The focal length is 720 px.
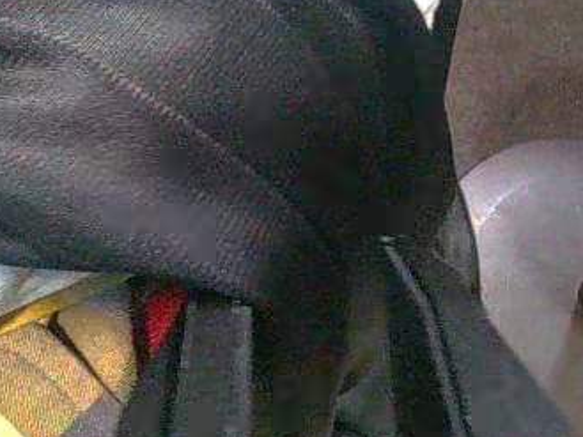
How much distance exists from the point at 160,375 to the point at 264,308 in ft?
0.055

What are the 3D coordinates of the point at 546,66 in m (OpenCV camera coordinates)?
(0.242, -0.145, 0.677)

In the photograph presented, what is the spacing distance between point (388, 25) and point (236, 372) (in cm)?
7.1

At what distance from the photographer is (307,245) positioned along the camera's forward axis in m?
0.098

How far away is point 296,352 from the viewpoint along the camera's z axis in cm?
10.2

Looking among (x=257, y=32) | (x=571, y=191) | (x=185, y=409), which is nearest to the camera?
(x=185, y=409)

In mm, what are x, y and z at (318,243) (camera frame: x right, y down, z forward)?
(4, 3, 100)

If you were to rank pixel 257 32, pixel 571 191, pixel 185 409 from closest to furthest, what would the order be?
pixel 185 409, pixel 257 32, pixel 571 191

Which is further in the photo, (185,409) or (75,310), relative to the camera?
(75,310)

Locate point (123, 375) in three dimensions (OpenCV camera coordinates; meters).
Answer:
(-0.026, 0.024, 0.110)

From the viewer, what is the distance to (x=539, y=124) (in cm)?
66.9

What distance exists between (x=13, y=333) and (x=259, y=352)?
41 millimetres

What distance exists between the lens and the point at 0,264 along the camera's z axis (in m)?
0.094

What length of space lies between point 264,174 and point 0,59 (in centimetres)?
3.7

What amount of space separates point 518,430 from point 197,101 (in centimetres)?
5.3

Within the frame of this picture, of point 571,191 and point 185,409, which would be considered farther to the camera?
point 571,191

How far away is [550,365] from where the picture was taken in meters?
0.640

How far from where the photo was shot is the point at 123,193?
0.272ft

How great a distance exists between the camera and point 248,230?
90 mm

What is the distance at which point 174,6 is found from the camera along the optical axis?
0.089m

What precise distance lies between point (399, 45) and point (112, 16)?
0.061 meters

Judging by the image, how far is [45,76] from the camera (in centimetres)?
8.3

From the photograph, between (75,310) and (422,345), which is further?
(75,310)
